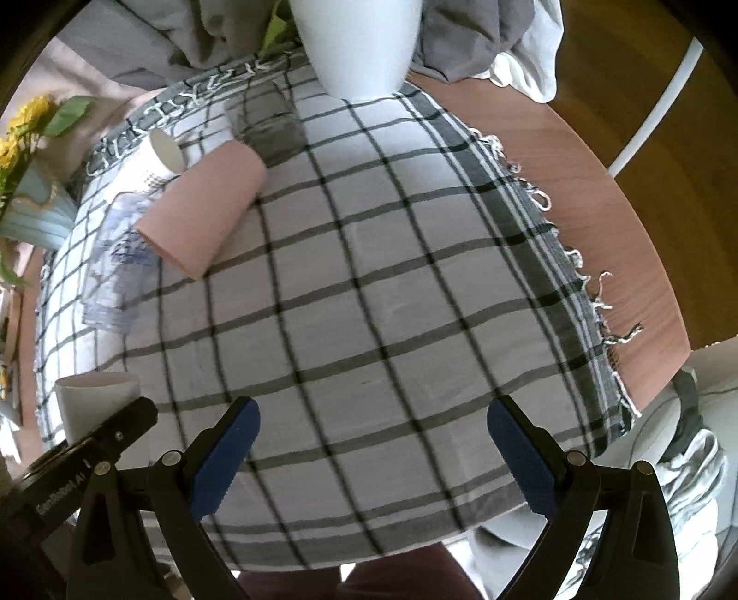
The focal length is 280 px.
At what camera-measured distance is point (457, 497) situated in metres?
0.159

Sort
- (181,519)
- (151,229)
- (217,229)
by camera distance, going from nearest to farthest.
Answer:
(181,519), (151,229), (217,229)

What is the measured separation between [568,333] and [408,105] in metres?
0.287

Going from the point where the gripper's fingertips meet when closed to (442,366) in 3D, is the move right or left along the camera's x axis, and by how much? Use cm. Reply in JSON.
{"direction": "right", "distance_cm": 4.6}

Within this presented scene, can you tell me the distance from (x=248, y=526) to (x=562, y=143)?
51.3 centimetres

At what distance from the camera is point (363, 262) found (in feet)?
0.676

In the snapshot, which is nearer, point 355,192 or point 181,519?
point 181,519

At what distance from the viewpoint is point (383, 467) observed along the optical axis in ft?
0.551

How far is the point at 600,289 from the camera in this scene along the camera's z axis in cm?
19.8

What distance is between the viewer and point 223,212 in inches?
7.16

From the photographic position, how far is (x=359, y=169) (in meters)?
0.231

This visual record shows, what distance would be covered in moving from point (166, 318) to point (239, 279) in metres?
0.081

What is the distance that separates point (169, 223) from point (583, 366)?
1.065 feet

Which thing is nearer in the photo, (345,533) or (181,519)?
(181,519)

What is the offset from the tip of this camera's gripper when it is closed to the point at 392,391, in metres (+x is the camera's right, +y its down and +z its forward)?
(0.012, 0.012, 0.052)

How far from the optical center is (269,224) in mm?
220

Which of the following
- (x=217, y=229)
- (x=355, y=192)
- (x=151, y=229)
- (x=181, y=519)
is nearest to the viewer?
(x=181, y=519)

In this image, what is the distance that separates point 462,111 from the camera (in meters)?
0.262

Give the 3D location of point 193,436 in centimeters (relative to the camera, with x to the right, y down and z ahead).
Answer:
(-14.0, 9.3, 17.6)

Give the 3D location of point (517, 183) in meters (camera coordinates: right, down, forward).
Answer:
(0.134, -0.123, 0.217)

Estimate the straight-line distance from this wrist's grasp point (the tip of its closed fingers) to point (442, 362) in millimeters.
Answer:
72

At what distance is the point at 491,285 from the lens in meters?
0.197

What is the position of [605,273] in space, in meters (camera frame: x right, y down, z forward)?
(0.223, -0.041, 0.201)

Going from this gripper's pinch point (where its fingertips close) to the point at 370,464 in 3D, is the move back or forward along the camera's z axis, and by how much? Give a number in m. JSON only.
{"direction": "forward", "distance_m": 0.040}

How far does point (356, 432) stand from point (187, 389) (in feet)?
0.452

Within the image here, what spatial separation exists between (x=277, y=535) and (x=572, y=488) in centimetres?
19.8
